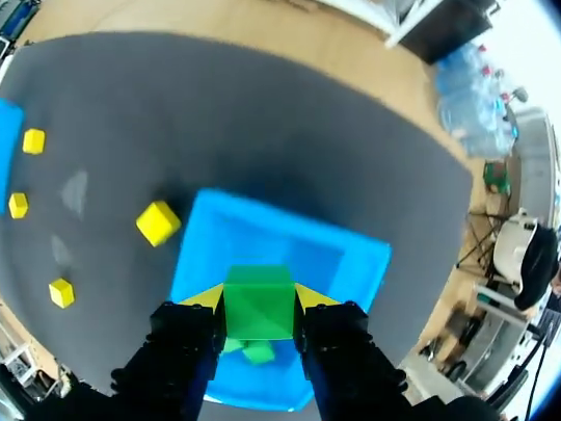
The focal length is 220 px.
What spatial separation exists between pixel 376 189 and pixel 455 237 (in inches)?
7.17

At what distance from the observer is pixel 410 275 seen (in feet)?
0.858

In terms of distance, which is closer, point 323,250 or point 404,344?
point 323,250

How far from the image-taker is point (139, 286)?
22.0 centimetres

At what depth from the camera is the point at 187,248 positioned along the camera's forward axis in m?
0.156

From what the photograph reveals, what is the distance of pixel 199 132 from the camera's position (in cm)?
21.6

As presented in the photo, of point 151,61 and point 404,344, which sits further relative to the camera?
point 404,344

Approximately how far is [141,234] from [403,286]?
34.5cm

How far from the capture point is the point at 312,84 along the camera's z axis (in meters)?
0.226

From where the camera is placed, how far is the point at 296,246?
231 millimetres

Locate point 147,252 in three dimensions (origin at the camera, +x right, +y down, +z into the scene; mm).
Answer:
(-154, 49, 218)

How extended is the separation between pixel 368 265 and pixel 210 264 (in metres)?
0.161

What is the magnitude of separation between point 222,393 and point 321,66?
1239 mm

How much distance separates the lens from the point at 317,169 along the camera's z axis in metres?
0.234

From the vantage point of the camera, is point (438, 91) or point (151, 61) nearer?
point (151, 61)

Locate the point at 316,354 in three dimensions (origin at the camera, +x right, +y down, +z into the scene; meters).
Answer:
(0.015, 0.057, 0.073)

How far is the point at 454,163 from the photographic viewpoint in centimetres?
25.9

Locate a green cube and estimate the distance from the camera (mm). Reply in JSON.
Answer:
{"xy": [260, 316], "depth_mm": 111}
